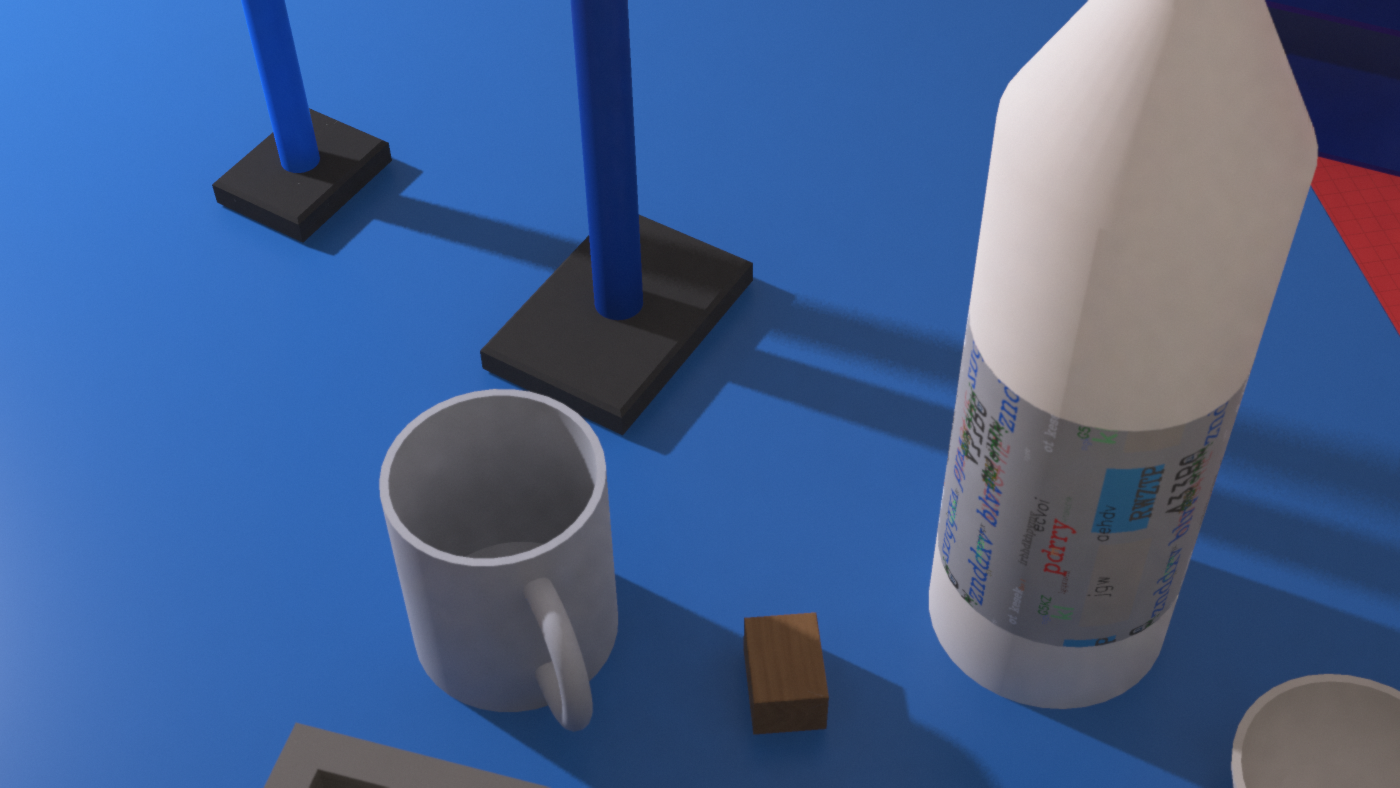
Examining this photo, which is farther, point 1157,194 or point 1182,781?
point 1182,781

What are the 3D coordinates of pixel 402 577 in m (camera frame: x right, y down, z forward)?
(-0.102, 0.063, 0.627)

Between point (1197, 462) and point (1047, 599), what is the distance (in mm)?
76

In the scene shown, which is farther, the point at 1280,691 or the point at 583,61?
the point at 583,61

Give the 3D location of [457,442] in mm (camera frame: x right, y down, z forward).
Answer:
(-86, 17, 650)

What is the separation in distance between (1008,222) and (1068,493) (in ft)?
0.323

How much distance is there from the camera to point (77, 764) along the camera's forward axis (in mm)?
645

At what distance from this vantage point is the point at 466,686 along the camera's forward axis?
0.650 metres

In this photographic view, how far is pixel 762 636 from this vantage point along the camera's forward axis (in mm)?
651

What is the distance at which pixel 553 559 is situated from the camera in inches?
23.56

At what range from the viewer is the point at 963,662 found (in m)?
0.662

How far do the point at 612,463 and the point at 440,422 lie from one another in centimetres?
11.1

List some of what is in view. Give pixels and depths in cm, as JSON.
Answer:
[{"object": "block", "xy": [785, 673], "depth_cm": 64.1}]

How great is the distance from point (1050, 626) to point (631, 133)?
0.241 m

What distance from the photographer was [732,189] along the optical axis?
32.97 inches

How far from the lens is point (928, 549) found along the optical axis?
70.2cm

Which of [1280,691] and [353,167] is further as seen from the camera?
[353,167]

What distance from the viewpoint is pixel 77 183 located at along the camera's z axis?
84.6 centimetres
